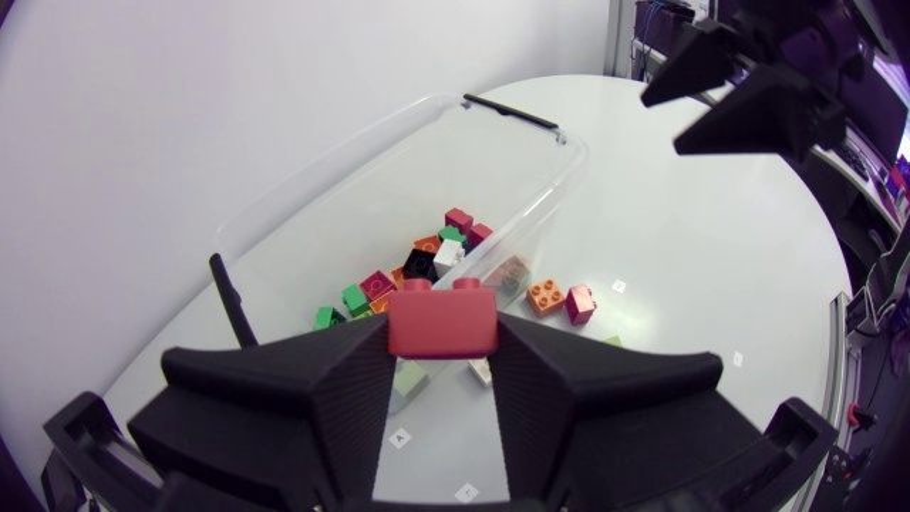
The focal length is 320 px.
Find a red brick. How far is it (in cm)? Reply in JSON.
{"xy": [442, 319], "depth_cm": 8.8}
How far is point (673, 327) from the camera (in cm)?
28.9
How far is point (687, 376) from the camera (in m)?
0.036
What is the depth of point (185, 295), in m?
0.397
